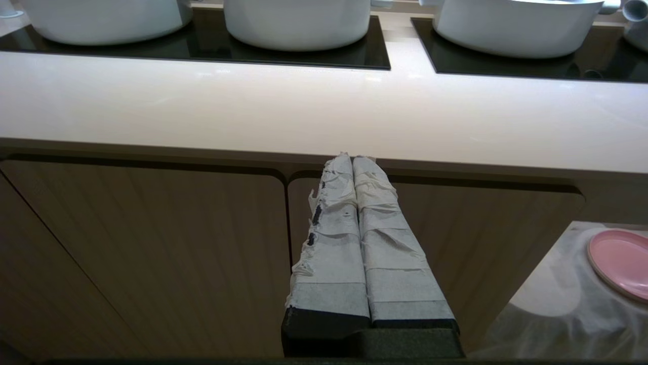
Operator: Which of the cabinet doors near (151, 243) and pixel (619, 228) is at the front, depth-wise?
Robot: the cabinet doors near (151, 243)
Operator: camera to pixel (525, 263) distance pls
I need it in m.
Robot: 0.525 m
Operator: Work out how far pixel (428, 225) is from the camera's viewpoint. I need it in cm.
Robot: 47.8 cm
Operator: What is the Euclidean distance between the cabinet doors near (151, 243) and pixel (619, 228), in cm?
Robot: 110.6 cm
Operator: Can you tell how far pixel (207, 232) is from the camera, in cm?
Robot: 51.7 cm
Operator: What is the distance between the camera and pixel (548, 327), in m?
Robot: 0.712 m
